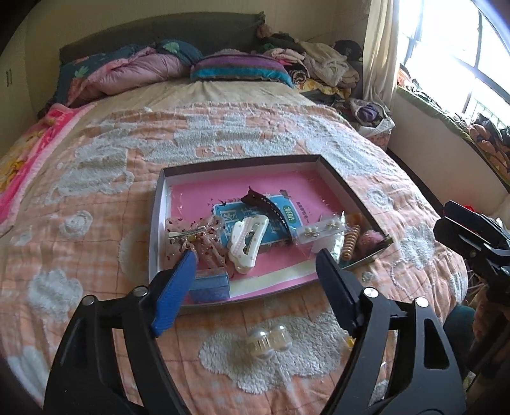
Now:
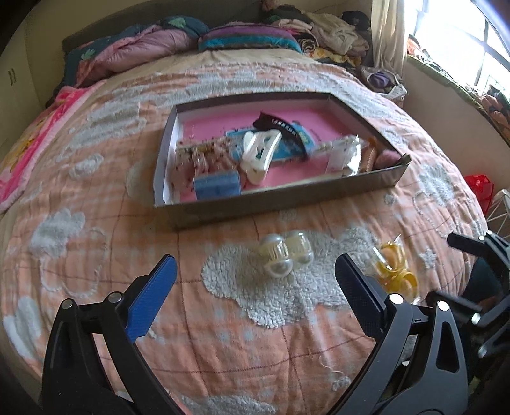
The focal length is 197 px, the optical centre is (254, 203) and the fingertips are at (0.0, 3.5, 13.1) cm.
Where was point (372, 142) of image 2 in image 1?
[357, 218]
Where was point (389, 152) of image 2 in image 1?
[372, 233]
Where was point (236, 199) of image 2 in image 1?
[226, 303]
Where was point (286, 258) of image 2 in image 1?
[269, 349]
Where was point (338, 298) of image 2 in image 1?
[312, 369]
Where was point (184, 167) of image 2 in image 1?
[175, 257]
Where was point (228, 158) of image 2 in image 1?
[217, 249]
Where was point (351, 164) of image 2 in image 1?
[333, 253]
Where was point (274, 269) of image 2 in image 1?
[259, 357]
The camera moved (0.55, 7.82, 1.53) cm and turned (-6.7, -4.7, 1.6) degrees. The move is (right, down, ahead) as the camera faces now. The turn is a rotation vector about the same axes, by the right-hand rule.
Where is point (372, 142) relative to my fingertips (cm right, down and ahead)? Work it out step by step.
Match in image 1: (357, 218)
Lens distortion: too large to triangulate
Estimated depth ≈ 24.4 cm
Right of the camera ≈ 17.5 cm
Down from the camera ≈ -9.1 cm
From the fingertips = (right, down, depth) − fingertips = (17.5, -9.1, 24.4) − (0.0, 3.5, 13.1) = (17.5, -12.6, 11.3) cm
If I closed now, would that point be between the fingertips? no
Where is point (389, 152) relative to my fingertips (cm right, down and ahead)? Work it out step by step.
Match in image 1: (372, 233)
Lens distortion: too large to triangulate
Estimated depth ≈ 21.1 cm
Right of the camera ≈ 18.0 cm
Down from the camera ≈ -6.8 cm
From the fingertips = (right, down, depth) − fingertips = (18.0, -6.8, 21.1) − (0.0, 3.5, 13.1) = (18.0, -10.3, 8.0) cm
If I closed now, would that point be between the fingertips? no
